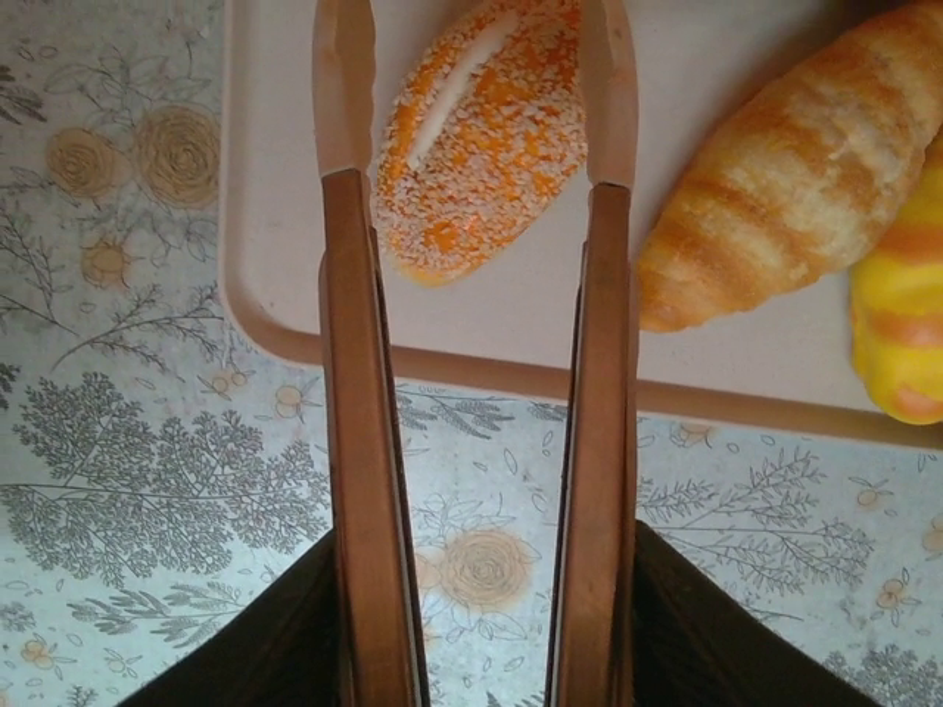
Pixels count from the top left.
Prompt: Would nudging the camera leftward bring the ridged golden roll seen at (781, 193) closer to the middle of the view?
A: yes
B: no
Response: B

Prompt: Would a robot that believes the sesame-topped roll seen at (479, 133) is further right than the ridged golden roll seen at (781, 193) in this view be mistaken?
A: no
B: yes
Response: B

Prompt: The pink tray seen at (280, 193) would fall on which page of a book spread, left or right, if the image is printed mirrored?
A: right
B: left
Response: A

